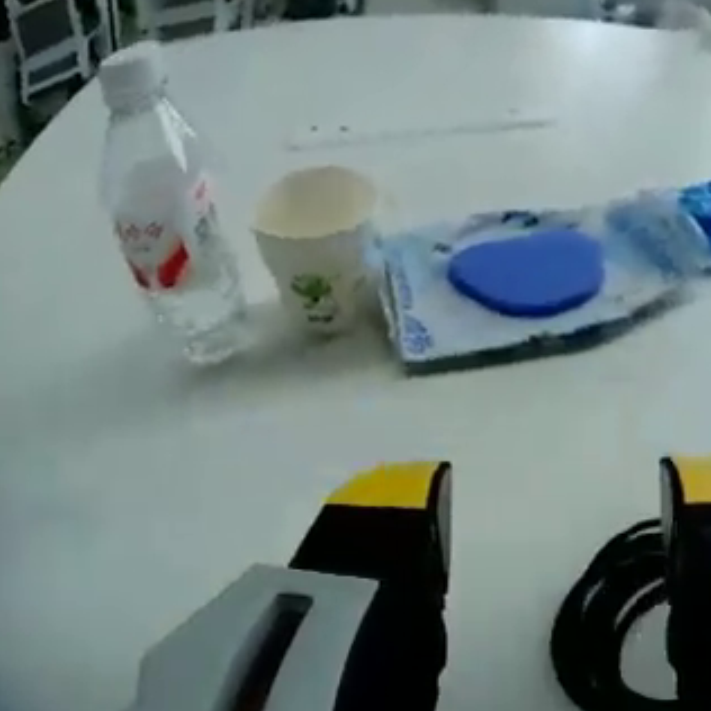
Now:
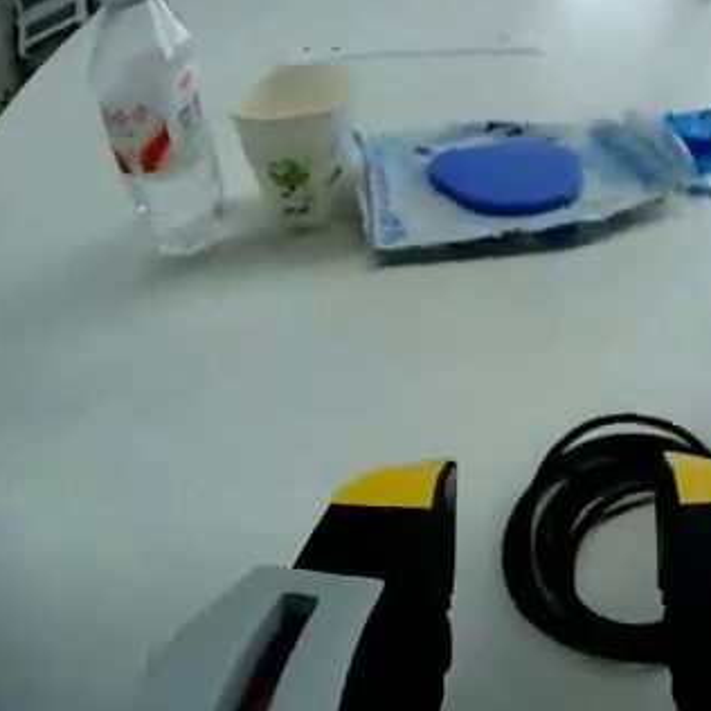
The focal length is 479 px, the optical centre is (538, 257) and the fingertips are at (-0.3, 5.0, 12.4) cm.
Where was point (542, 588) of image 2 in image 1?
[590, 676]
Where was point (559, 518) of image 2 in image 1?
[604, 611]
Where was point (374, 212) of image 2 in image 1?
[399, 319]
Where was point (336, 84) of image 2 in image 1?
[356, 195]
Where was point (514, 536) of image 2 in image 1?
[562, 629]
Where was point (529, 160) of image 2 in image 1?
[550, 254]
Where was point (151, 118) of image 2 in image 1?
[167, 235]
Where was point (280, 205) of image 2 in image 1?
[303, 314]
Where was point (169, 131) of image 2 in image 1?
[187, 247]
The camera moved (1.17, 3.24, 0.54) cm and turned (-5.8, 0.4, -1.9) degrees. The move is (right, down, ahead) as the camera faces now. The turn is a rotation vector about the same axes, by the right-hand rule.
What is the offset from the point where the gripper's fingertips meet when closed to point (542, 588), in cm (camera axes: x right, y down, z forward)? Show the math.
Same point in image 1: (590, 676)
Lens distortion: too large to triangulate
Depth ≈ 14.9 cm
Right of the camera ≈ 0.2 cm
Down from the camera ≈ 12.5 cm
From the fingertips = (right, down, depth) - fingertips = (0.2, 12.5, 14.9) - (-0.3, 5.0, 12.4) = (0.5, 7.5, 2.5) cm
Between the fingers? no
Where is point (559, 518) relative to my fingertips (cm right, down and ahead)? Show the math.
Same point in image 1: (604, 611)
Lens distortion: too large to triangulate
Depth ≈ 17.0 cm
Right of the camera ≈ 0.8 cm
Down from the camera ≈ 10.4 cm
From the fingertips = (right, down, depth) - fingertips = (0.8, 10.4, 17.0) - (-0.3, 5.0, 12.4) = (1.1, 5.4, 4.6) cm
Between the fingers? no
